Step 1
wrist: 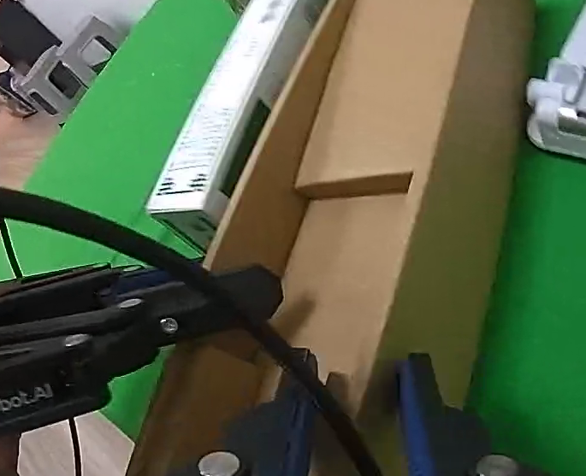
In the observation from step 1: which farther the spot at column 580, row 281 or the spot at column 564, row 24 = spot at column 564, row 24
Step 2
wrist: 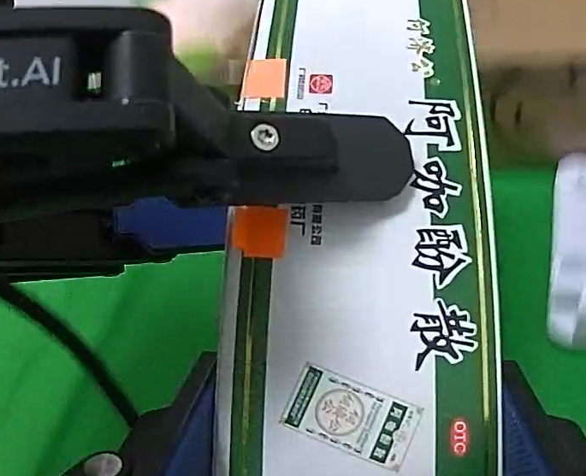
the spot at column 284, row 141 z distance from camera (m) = 0.096
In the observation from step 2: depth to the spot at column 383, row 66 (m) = 0.134
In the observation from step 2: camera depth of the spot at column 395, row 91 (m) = 0.130
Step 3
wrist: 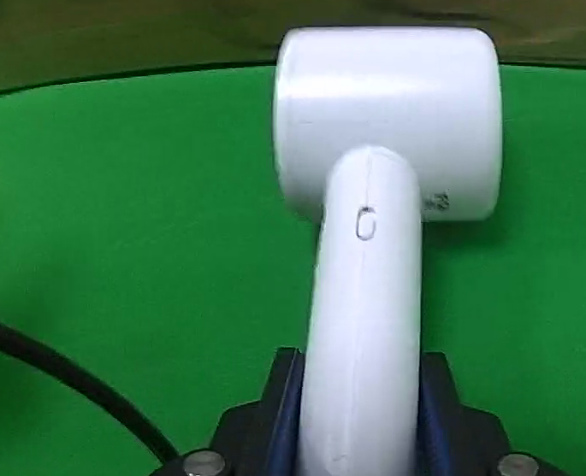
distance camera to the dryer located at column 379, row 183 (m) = 0.122
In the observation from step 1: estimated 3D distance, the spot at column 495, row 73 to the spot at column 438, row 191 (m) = 0.065
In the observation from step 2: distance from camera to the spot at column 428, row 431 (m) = 0.099
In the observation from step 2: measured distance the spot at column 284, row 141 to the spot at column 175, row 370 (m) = 0.154
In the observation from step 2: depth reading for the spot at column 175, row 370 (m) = 0.220
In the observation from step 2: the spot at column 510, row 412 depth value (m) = 0.095
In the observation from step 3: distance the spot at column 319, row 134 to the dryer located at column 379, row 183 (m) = 0.021
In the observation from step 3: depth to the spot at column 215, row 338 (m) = 0.146
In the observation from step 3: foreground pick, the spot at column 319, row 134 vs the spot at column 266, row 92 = spot at column 319, row 134
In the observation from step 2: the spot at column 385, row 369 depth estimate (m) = 0.105
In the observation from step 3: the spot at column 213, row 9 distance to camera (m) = 0.204
